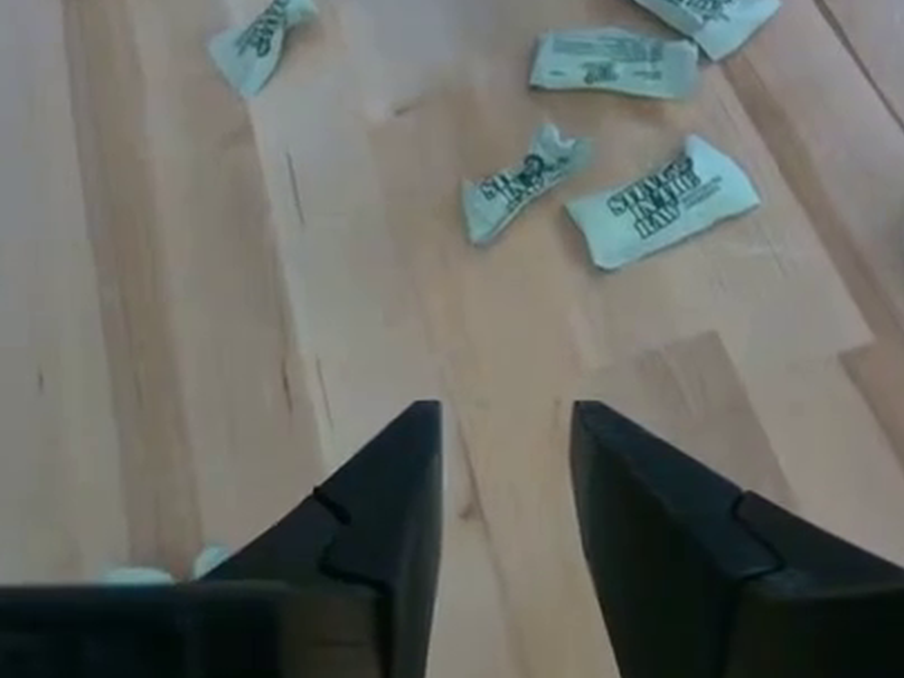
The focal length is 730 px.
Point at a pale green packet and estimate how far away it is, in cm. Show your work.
Pixel: (638, 218)
Edges: (587, 239), (735, 165)
Size in pixels = sqrt((735 - 587)^2 + (239 - 165)^2) = 165 px
True size: about 5.7 cm
Distance = focal length * true size / size in pixels = 730 * 5.7 / 165 = 25.2 cm
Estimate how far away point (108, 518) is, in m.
0.243
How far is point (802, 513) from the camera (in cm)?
20.9
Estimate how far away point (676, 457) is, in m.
0.086
